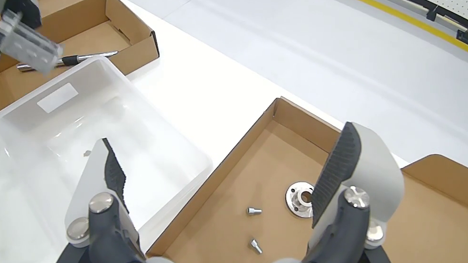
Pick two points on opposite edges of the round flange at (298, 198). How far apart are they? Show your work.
Real size ~ 5.2 cm
Edges: (298, 217), (299, 181)
Size in pixels = sqrt((299 - 298)**2 + (217 - 181)**2) = 36 px
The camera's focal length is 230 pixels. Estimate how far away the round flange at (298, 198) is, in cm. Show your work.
Distance = focal length * real size / size in pixels = 230 * 5.2 / 36 = 33.2 cm
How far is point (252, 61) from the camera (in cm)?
113.1
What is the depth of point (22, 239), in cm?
31.5
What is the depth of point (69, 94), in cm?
40.9
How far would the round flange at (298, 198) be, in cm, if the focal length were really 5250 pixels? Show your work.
Distance = focal length * real size / size in pixels = 5250 * 5.2 / 36 = 758.3 cm
